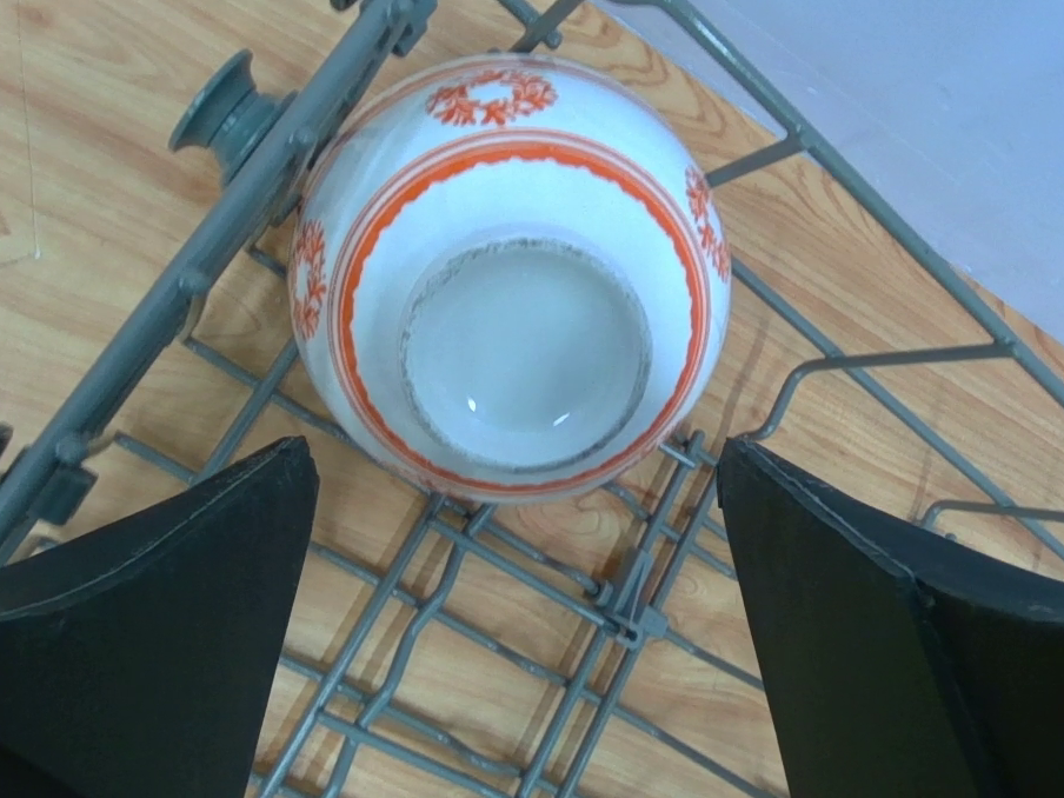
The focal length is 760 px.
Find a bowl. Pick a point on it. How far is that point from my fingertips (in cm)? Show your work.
Where the fingertips would meet: at (518, 459), depth ≈ 14.9 cm
Bowl: at (512, 254), depth ≈ 14.5 cm
Forward = object depth - fingertip depth = 14.5 - 14.9 = -0.4 cm
Right of the fingertips ≈ -0.1 cm
Down from the fingertips ≈ -3.9 cm
Straight-line distance = √(forward² + right² + down²) = √((-0.4)² + (-0.1)² + (-3.9)²) = 3.9 cm
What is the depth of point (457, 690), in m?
0.22
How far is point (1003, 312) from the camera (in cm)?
33.6
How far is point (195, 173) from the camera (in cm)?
20.1
